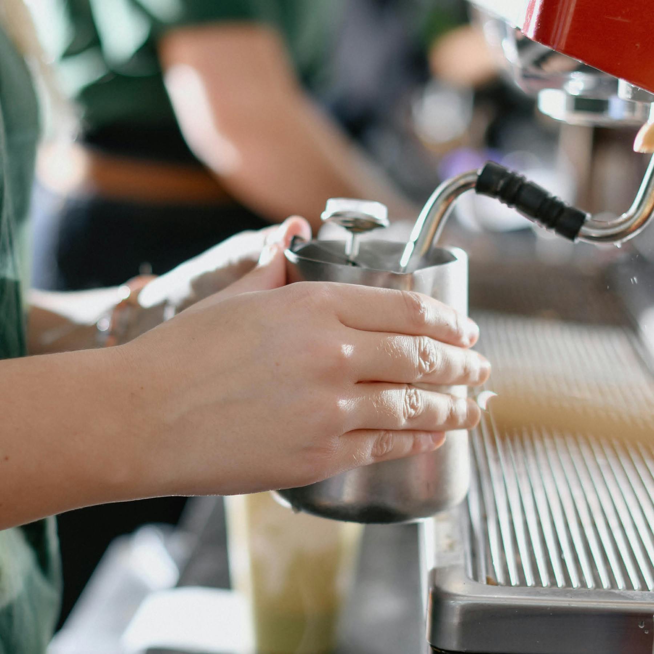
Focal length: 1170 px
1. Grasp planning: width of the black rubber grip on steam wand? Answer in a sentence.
My estimate is 1.5 cm.
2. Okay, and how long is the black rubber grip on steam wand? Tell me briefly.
5.2 cm or so.
